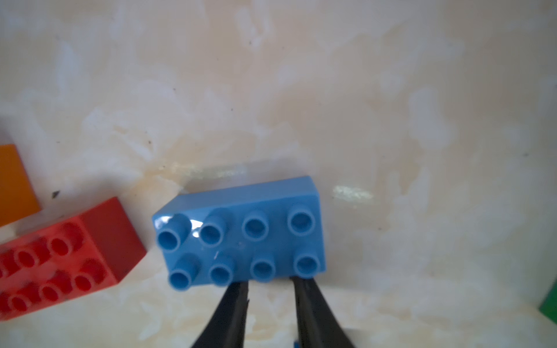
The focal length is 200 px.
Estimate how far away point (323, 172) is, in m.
0.09
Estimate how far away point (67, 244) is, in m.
0.07
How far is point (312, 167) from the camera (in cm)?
8.5
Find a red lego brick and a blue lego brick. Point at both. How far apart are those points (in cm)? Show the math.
Red lego brick: at (74, 257), depth ≈ 7.6 cm
Blue lego brick: at (240, 233), depth ≈ 7.1 cm
Gap across the image ≈ 6.7 cm
Depth gap = 7.6 − 7.1 = 0.5 cm
Straight-line distance = √(gap across the image² + depth gap²) = √(6.7² + 0.5²) = 6.7 cm
